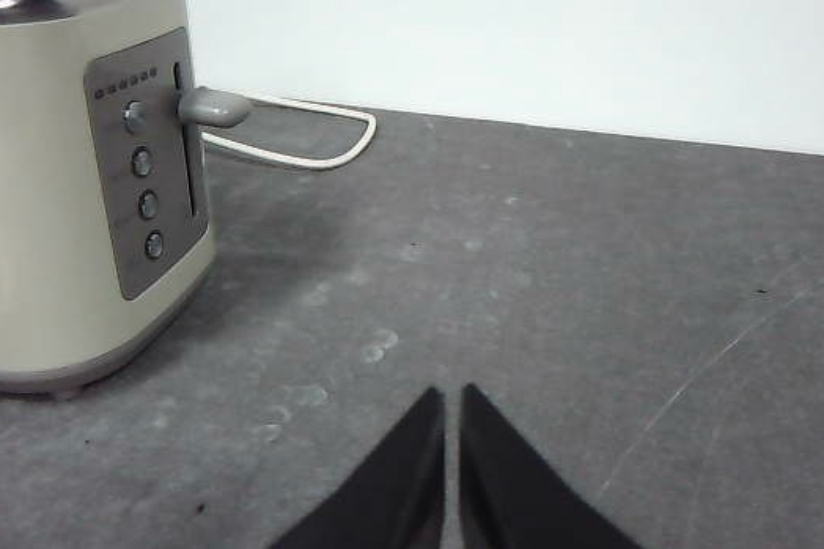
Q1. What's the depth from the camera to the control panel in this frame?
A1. 32.3cm

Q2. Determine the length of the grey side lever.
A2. 3.2cm

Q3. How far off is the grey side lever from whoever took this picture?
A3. 33.9cm

